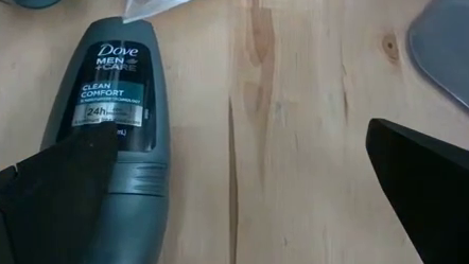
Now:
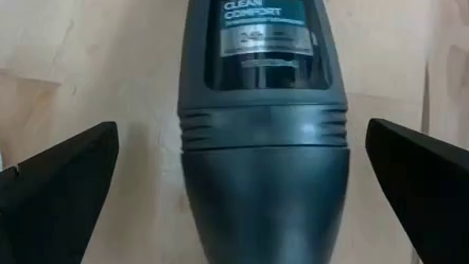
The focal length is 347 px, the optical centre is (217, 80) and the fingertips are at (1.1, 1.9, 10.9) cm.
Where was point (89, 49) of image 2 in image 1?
out of view
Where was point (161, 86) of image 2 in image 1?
[20, 143]
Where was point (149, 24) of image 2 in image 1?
[8, 95]
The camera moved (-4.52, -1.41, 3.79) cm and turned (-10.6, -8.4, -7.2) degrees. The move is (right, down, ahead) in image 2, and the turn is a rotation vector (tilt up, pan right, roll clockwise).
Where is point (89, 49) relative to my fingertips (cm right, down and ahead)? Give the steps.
In image 1: out of view, so can't triangulate
Estimated depth ≈ 12.9 cm
Right of the camera = (x − centre x) × depth / focal length = (89 − 217) × 12.9 / 347 = -4.8 cm
Down from the camera = (y − centre y) × depth / focal length = (49 − 80) × 12.9 / 347 = -1.2 cm
Offset = (right, down, depth) − fingertips = (-4.8, -1.2, 12.9) − (1.1, 1.9, 10.9) = (-5.9, -3.1, 2.0) cm
Between the fingers? no
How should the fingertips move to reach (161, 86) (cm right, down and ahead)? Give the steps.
In image 1: (20, 143)
Lens distortion: small
Corrected for the turn = (20, 143) rotated by (10.6, 8.4, 7.2) degrees = (82, 56)
Disparity in x = 82 − 161 = -79 px
Pixels from centre = 82 − 217 = -135 px
Depth = (focal length × move right − pixels from centre × move ahead) / disparity = (347 × (-4.52) − (-135) × 3.79) / (-79) = (-1568.44 − (-511.65)) / (-79) = -1056.79 / (-79) = 13.4 cm
Right of the camera = (x − centre x) × depth / focal length = (161 − 217) × 13.4 / 347 = -2.2 cm
Down from the camera = (y − centre y) × depth / focal length = (86 − 80) × 13.4 / 347 = 0.2 cm
Offset = (right, down, depth) − fingertips = (-2.2, 0.2, 13.4) − (1.1, 1.9, 10.9) = (-3.3, -1.7, 2.5) cm
Between the fingers? no
